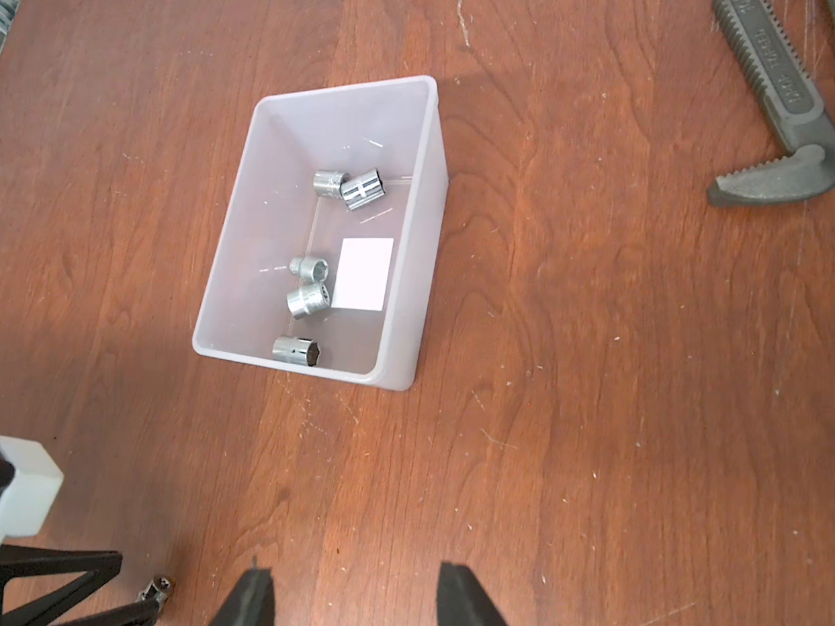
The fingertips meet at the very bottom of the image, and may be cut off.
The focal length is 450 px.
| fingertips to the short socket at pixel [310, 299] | 20.6 cm |
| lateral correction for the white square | right: 0.1 cm |
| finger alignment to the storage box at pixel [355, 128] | left: 0.4 cm, then up: 7.2 cm |
